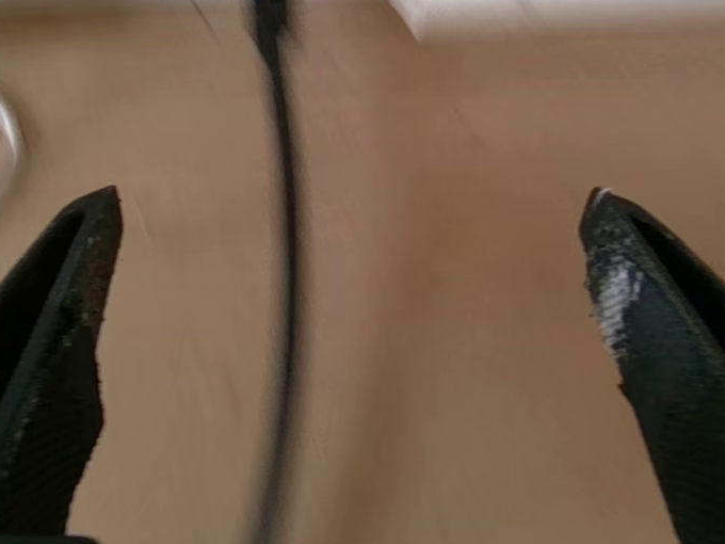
At what distance from the camera does point 243,426 appear?
16 cm
does the camera sit more than 7 cm from point 200,271
Write 1 for yes and 0 for no.
1
Depth estimate for point 29,22, please.
18 cm
Point 641,85 and point 455,502: which one is nearer to the camera?
point 455,502
